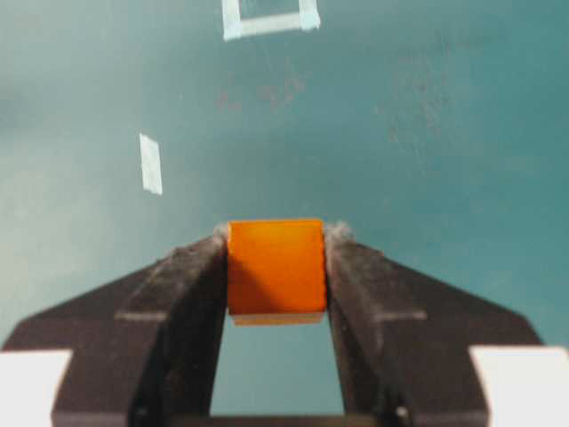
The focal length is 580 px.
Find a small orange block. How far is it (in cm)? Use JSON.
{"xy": [276, 262], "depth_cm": 15.5}
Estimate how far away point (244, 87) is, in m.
0.363
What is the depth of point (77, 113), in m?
0.361
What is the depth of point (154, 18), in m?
0.393
